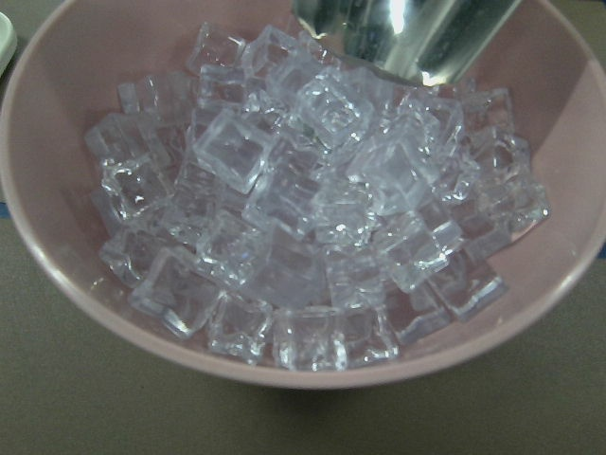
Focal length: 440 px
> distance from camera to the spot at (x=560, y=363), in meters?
0.201 meters.
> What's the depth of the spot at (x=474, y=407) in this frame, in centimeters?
19.1 centimeters.
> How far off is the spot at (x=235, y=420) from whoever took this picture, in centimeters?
18.6 centimeters.
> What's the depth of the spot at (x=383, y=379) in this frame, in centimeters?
10.3 centimeters.
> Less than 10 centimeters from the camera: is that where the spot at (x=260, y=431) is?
No.
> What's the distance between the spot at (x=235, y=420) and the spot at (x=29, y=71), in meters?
0.156 meters.
